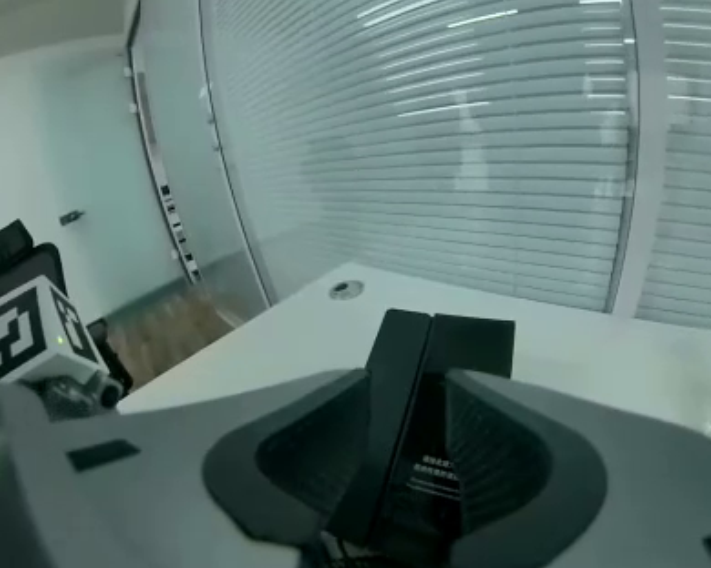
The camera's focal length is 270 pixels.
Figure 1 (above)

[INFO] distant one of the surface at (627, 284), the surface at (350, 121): The surface at (350, 121).
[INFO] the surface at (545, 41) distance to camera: 20 centimeters.
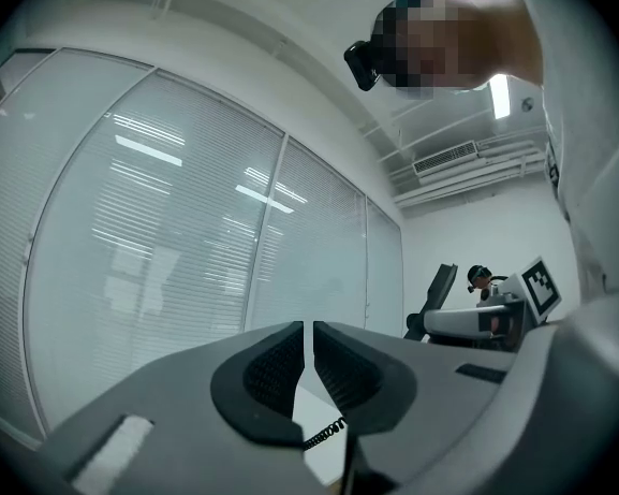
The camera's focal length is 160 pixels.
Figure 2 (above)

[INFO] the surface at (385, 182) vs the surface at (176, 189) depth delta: 161 centimeters.
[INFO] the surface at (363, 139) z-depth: 197 centimeters.
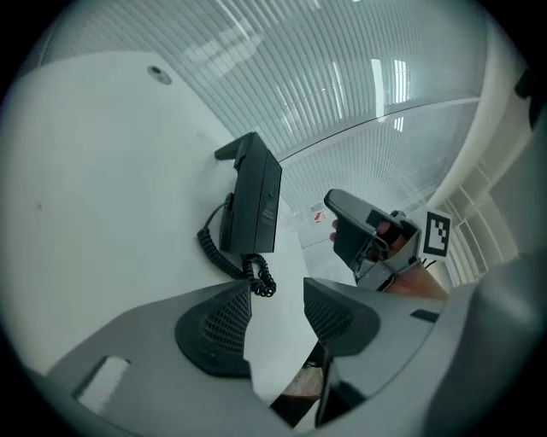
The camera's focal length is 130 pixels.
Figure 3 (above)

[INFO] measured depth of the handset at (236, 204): 17 centimeters.
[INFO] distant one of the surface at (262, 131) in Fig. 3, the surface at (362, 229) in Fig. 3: The surface at (262, 131) in Fig. 3.
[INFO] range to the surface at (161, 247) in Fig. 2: 53 centimeters.
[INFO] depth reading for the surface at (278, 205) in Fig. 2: 95 centimeters.
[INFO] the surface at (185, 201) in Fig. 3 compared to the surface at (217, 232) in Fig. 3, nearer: The surface at (185, 201) in Fig. 3.
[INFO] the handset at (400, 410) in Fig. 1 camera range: 20 centimeters.
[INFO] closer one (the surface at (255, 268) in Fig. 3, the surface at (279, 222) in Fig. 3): The surface at (255, 268) in Fig. 3.
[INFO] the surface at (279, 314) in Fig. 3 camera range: 24 centimeters.
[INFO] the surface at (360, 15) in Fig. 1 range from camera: 34 centimeters.
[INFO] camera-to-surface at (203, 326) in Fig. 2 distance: 60 centimeters.
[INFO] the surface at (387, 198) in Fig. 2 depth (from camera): 212 centimeters.
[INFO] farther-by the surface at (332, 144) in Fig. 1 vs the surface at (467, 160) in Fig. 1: 16 centimeters.
